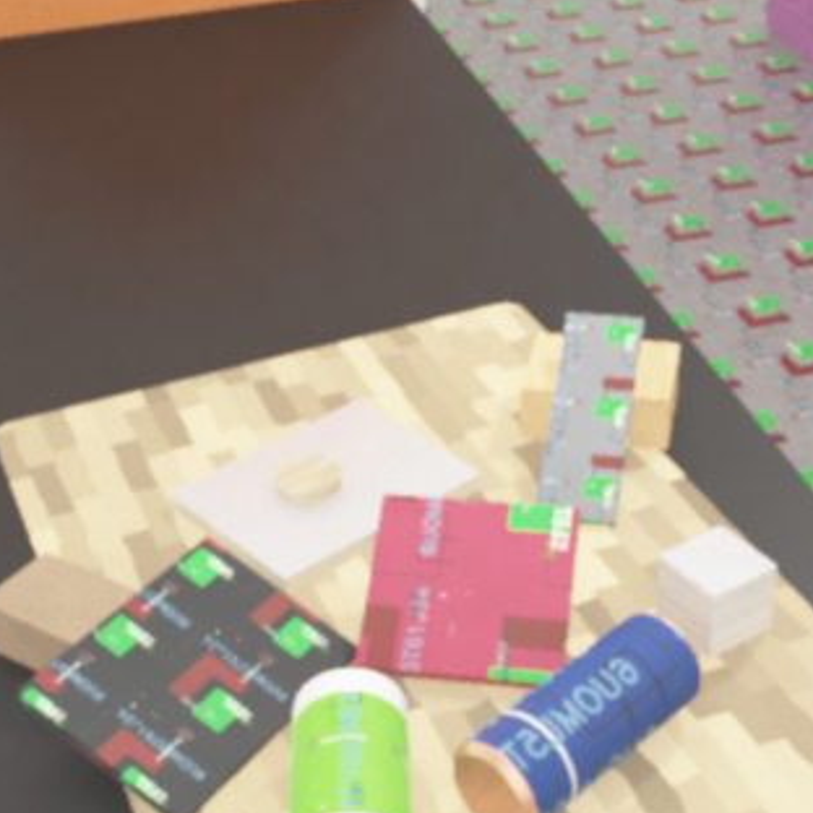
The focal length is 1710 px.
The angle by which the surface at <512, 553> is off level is 28°.
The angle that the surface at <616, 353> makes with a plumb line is 67°.
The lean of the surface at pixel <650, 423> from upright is 0°.
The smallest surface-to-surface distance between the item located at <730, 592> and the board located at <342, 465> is 156 mm.
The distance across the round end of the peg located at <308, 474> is 42 mm.
